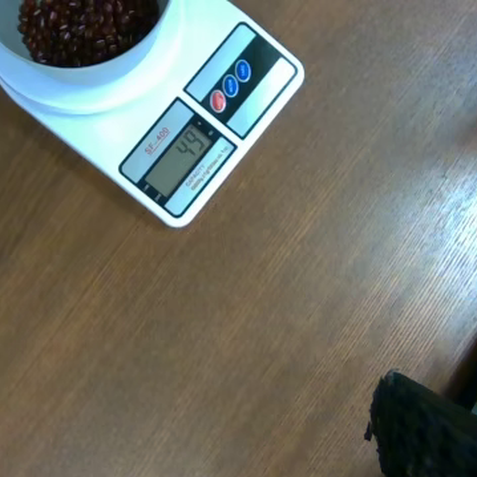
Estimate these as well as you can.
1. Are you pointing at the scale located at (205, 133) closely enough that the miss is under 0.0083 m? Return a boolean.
false
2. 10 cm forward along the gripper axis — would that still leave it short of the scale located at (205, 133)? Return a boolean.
true
